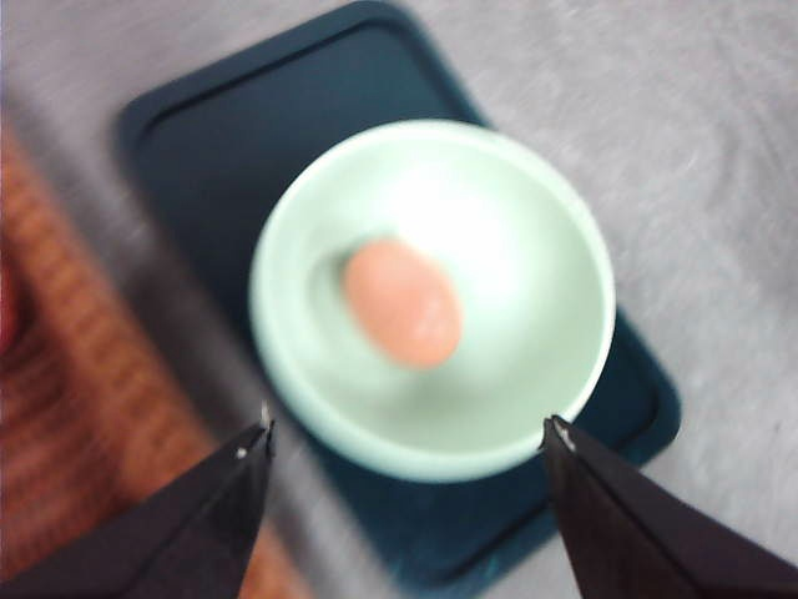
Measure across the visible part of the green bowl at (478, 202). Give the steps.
Real span ~ 13.9 cm
Opposite edges: (281, 199), (585, 401)
Apparent span = sqrt((585 - 281)**2 + (401 - 199)**2) = 365 px
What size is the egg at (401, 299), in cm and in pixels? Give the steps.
Real span ~ 6.5 cm
Opposite edges: (355, 253), (453, 352)
Apparent span = sqrt((453 - 355)**2 + (352 - 253)**2) = 139 px
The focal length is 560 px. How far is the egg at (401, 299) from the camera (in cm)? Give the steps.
Distance = focal length * real span / apparent span = 560 * 6.5 / 139 = 26.2 cm
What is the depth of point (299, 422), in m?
0.24
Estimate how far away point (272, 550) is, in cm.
18.5
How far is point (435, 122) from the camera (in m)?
0.29
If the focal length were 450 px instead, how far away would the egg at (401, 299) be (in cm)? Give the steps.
Distance = focal length * real span / apparent span = 450 * 6.5 / 139 = 21.0 cm
